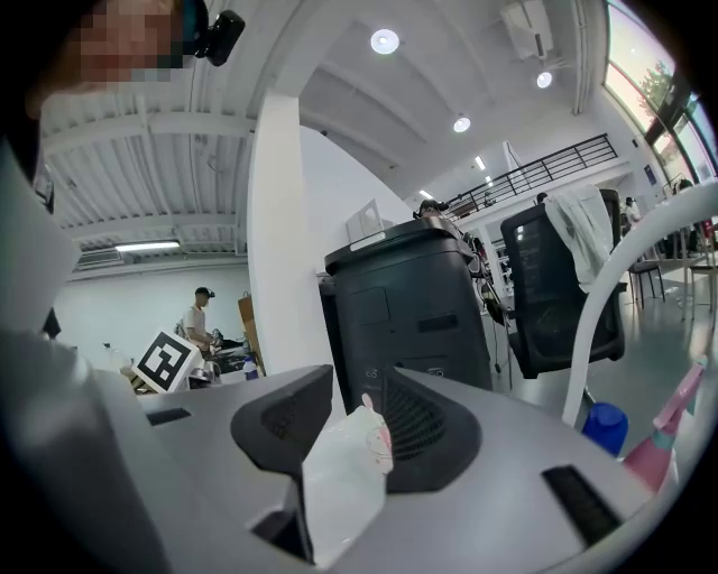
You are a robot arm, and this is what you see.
Q1. For this image, is the camera closer to the point at x=255, y=176 or not, when compared with the point at x=327, y=244?
A1. yes

Q2. Farther one, the point at x=239, y=294 or the point at x=305, y=266?
A2. the point at x=239, y=294

Q3. Need the farther of the point at x=342, y=390 and the point at x=351, y=420 from the camera.
A3. the point at x=342, y=390

Q4. distance camera the point at x=320, y=345
In centimeters, please. Don't use digits.
A4. sixty-two centimetres

Q5. Calculate the distance from the point at x=320, y=345 to the point at x=255, y=176. In centimeters, please. Don't use digits.
A5. seventy-four centimetres

Q6. Straight-line distance, the point at x=305, y=266 to the point at x=239, y=294? In centimeters, please. Don't use digits.
A6. three hundred sixty-four centimetres

Q7. Measure the straight-line distance from the point at x=327, y=244 to the point at x=342, y=390. In centimeters, please. Don't use digits.
A7. one hundred fifty centimetres

